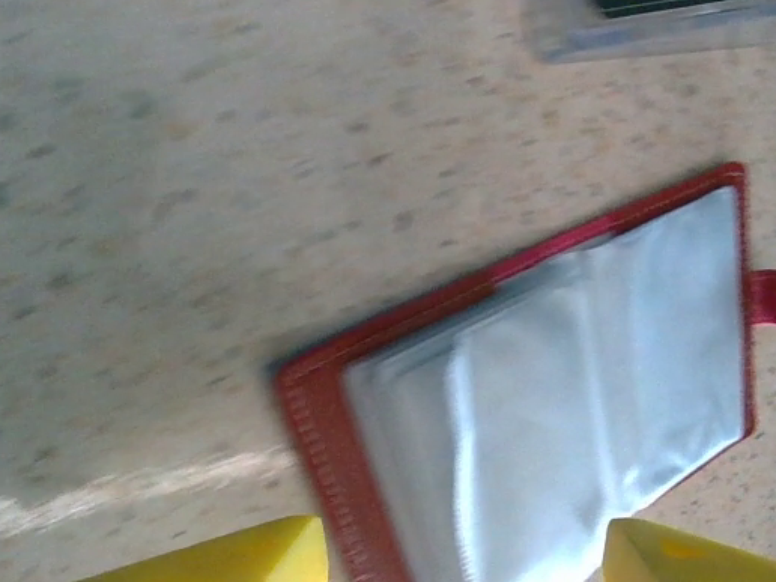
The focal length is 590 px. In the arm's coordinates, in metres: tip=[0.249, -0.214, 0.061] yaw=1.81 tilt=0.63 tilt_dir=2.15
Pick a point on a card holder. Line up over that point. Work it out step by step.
Card holder: pixel (351, 418)
Where the gripper would land: (347, 439)
Gap right in the picture ~ 0.001 m
Gap up in the picture ~ 0.005 m
Picture right, in the arm's axes = (cos(yaw), sin(yaw)) = (cos(1.81), sin(1.81)) = (-0.237, 0.972)
Picture up, in the arm's axes = (-sin(yaw), cos(yaw)) = (-0.972, -0.237)
Move = gap right * picture right + gap up * picture up = 0.001 * (-0.237, 0.972) + 0.005 * (-0.972, -0.237) = (-0.005, 0.000) m
Target = tip + move = (0.249, -0.214) + (-0.005, 0.000) = (0.244, -0.214) m
Distance to move = sqrt((-0.005)**2 + 0.000**2) = 0.005 m
Lined up to begin with (within 0.02 m)? 0.005 < 0.02, so yes
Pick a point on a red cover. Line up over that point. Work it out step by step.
Red cover: pixel (316, 411)
Where the gripper would land: (347, 439)
Gap right in the picture ~ -0.006 m
Gap up in the picture ~ 0.008 m
Picture right, in the arm's axes = (cos(yaw), sin(yaw)) = (cos(1.81), sin(1.81)) = (-0.237, 0.972)
Picture up, in the arm's axes = (-sin(yaw), cos(yaw)) = (-0.972, -0.237)
Move = gap right * picture right + gap up * picture up = -0.006 * (-0.237, 0.972) + 0.008 * (-0.972, -0.237) = (-0.006, -0.008) m
Target = tip + move = (0.249, -0.214) + (-0.006, -0.008) = (0.243, -0.222) m
Distance to move = sqrt((-0.006)**2 + (-0.008)**2) = 0.010 m
Lined up to begin with (within 0.02 m)? 0.010 < 0.02, so yes
